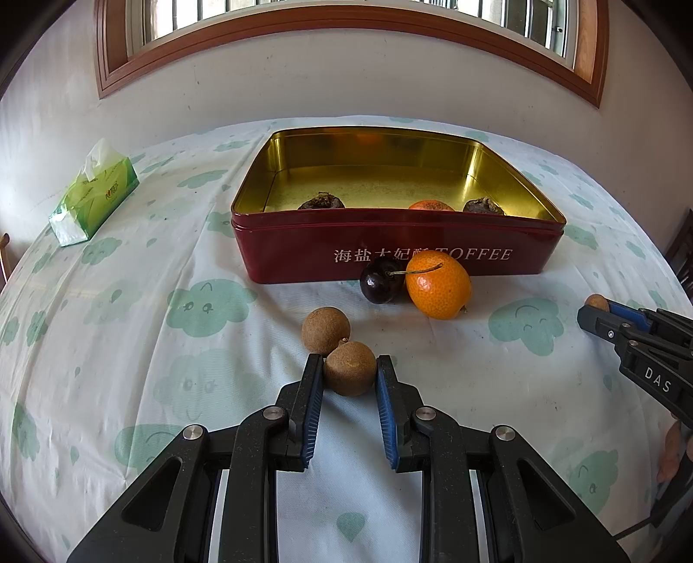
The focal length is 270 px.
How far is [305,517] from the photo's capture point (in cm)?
8.2

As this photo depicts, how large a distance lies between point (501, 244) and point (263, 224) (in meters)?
0.147

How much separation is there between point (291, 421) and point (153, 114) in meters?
0.849

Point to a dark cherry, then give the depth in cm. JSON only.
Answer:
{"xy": [382, 281], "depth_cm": 14.1}

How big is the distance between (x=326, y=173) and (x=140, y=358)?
0.810 ft

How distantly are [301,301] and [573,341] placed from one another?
19.2cm

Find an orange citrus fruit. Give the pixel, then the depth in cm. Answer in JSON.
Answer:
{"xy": [438, 285], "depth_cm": 13.1}

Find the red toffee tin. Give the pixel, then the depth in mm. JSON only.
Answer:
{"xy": [390, 250], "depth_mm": 152}

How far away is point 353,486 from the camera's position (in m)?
0.092

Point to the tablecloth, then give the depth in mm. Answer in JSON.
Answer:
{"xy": [130, 328], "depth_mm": 137}

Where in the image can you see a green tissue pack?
[93, 194]

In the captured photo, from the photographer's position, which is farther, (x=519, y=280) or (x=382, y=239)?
(x=519, y=280)

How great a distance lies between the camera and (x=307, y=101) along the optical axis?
51.5 cm

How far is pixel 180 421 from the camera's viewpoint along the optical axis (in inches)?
4.13

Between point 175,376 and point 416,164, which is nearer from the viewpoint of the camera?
point 175,376

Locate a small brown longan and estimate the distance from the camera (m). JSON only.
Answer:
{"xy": [349, 374], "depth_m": 0.107}

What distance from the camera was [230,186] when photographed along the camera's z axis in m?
0.257

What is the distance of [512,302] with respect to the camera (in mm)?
159

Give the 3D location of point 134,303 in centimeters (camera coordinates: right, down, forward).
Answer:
(-15.9, 0.7, 15.1)

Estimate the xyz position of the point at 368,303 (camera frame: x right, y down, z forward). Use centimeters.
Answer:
(1.2, 0.6, 15.7)

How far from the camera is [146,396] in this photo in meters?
0.110

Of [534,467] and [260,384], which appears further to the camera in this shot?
[260,384]

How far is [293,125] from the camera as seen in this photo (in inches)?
16.19
